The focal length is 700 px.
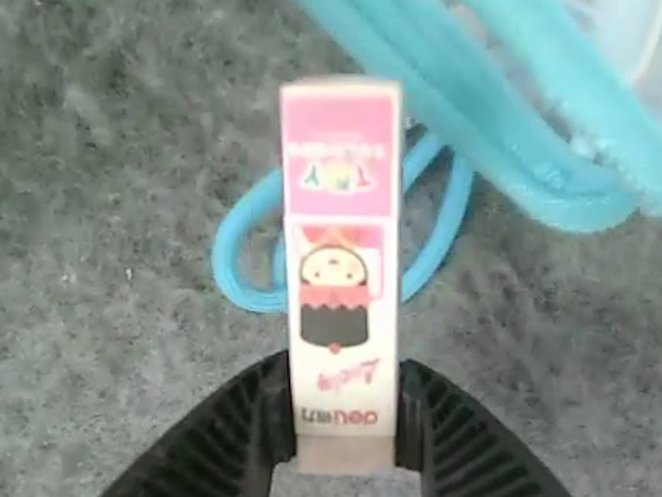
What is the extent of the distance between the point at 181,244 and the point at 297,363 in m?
0.074

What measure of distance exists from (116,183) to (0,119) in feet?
0.101

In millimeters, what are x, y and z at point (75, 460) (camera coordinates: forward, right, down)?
(190, -67, 56)

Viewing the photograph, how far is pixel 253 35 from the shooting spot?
0.579ft

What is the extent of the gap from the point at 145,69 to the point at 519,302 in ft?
0.366

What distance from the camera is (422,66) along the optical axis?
0.139 meters

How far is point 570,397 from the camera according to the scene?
187 millimetres

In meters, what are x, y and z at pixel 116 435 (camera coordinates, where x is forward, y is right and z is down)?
(0.189, -0.056, 0.049)

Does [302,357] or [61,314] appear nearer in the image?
[302,357]

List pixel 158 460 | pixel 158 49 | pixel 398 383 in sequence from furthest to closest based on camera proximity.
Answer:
pixel 158 49 → pixel 398 383 → pixel 158 460

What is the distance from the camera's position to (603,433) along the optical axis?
189mm

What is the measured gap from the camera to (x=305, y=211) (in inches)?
4.36

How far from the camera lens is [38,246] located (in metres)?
0.184

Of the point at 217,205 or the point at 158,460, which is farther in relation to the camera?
the point at 217,205

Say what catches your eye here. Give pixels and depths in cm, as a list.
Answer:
- pink-and-white eraser (339, 252): 11.2 cm

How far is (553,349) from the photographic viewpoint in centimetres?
18.6

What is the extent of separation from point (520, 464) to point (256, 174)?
0.105m

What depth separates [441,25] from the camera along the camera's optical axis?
135 millimetres
